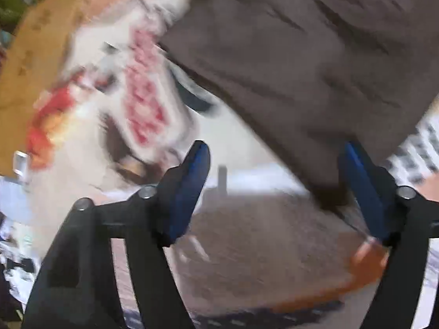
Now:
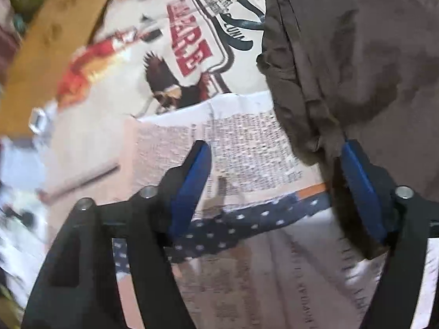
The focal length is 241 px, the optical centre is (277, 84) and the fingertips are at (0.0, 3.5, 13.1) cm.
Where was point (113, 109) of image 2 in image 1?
[77, 178]
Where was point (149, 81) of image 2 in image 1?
[107, 147]
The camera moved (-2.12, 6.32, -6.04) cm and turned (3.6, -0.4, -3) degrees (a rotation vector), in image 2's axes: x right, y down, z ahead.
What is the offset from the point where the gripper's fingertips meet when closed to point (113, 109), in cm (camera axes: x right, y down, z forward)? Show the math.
Same point in image 1: (77, 178)
Lens distortion: too large to triangulate
Depth ≈ 21.6 cm
Right of the camera ≈ -17.7 cm
Down from the camera ≈ 2.8 cm
Offset = (right, down, depth) - fingertips = (-17.7, 2.8, 21.6) - (0.0, 3.5, 13.1) = (-17.7, -0.7, 8.5) cm
If I closed now, would that point be between the fingertips? no
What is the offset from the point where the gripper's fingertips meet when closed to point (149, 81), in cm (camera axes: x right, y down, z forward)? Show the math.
Same point in image 1: (107, 147)
Lens distortion: too large to triangulate
Depth ≈ 23.3 cm
Right of the camera ≈ -13.7 cm
Down from the camera ≈ -0.3 cm
Offset = (right, down, depth) - fingertips = (-13.7, -0.3, 23.3) - (0.0, 3.5, 13.1) = (-13.7, -3.8, 10.2) cm
If I closed now, would that point be between the fingertips? no
